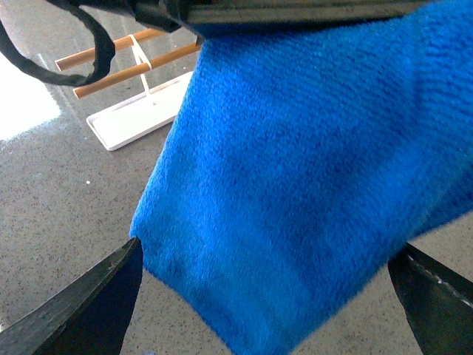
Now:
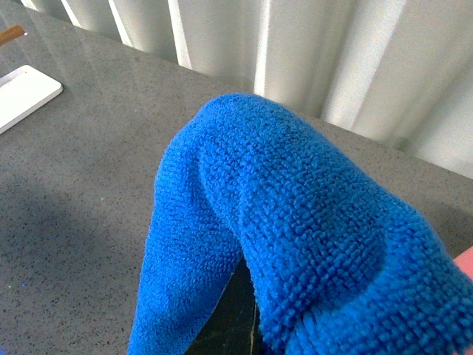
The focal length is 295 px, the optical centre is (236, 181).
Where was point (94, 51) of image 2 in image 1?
hidden
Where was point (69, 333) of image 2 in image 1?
hidden
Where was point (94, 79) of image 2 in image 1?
hidden
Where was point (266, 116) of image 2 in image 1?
moved
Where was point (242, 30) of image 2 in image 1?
hidden
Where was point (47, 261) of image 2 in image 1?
hidden
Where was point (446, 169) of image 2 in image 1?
out of view
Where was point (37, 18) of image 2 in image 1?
hidden
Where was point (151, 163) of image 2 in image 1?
hidden
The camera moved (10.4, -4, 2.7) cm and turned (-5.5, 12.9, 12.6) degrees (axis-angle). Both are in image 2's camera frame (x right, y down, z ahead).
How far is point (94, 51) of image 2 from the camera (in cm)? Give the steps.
Same point in image 1: hidden, so can't triangulate
Depth by eye ≈ 60.1 cm
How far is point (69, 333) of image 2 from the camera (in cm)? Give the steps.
Same point in image 1: hidden, so can't triangulate
Depth by eye ≈ 31.2 cm
